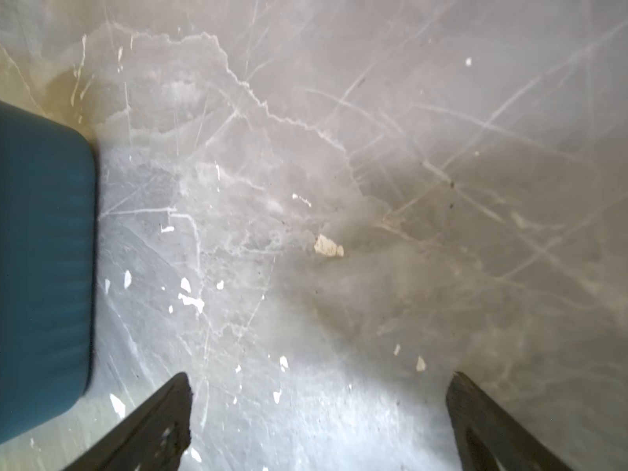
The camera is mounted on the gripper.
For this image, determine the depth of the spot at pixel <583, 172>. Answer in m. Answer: Approx. 0.085 m
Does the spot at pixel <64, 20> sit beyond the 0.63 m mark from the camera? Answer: No
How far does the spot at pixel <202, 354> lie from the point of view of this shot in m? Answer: Approx. 0.160 m
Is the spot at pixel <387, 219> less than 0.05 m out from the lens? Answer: No
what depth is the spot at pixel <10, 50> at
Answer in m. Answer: Approx. 0.339 m
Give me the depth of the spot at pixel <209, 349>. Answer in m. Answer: Approx. 0.158 m
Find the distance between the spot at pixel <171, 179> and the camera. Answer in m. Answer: Approx. 0.180 m
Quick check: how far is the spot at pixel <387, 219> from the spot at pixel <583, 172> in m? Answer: Approx. 0.063 m
